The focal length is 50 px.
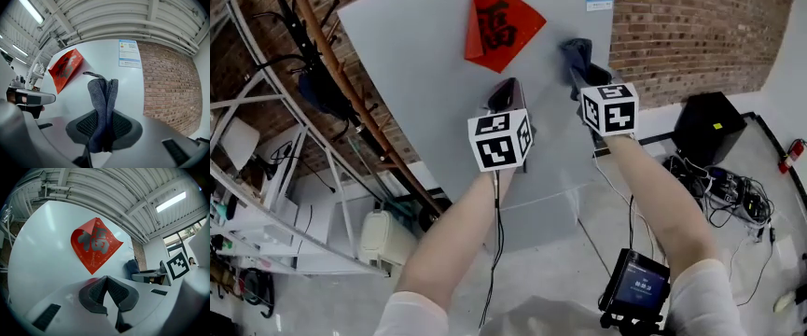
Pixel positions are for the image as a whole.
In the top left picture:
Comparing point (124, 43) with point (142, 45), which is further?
point (142, 45)

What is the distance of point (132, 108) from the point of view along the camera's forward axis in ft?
0.36

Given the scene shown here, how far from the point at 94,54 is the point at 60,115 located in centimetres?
23.7

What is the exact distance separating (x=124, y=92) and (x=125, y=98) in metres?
0.01

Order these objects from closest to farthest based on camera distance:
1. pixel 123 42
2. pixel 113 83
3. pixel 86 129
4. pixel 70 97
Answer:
pixel 86 129 → pixel 113 83 → pixel 70 97 → pixel 123 42

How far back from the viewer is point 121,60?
0.14m

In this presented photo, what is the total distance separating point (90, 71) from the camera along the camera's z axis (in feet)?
0.50

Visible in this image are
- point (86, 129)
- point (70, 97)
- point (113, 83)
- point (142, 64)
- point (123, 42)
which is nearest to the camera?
point (86, 129)

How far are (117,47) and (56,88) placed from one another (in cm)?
26.5

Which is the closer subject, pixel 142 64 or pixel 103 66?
pixel 103 66

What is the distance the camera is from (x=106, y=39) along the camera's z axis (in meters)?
0.18

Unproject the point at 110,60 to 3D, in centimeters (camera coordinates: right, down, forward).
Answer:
(1.8, -7.2, 15.1)

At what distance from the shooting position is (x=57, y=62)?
0.533 feet

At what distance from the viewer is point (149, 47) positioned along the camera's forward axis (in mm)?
775

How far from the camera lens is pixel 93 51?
0.570 feet

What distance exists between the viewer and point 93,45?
183 mm

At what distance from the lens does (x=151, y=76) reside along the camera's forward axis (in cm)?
64.9

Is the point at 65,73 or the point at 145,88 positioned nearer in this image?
the point at 65,73

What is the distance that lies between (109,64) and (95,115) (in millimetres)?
130

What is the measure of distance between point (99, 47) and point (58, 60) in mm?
166

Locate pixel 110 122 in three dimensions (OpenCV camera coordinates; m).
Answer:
(0.011, 0.071, 0.087)

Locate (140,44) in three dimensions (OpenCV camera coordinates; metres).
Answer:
(0.735, -0.819, 0.840)

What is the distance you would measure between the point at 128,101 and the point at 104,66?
0.11 metres
